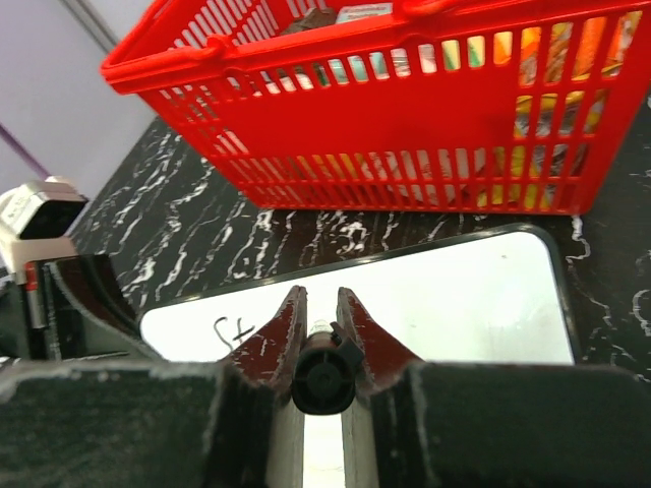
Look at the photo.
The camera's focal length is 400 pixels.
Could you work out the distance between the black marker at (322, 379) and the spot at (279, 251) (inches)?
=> 16.2 inches
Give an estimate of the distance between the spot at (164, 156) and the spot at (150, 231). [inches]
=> 7.1 inches
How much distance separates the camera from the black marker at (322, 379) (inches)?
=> 3.2 inches
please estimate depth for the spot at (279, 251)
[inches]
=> 19.2 inches
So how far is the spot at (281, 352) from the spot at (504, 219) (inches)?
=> 14.5 inches
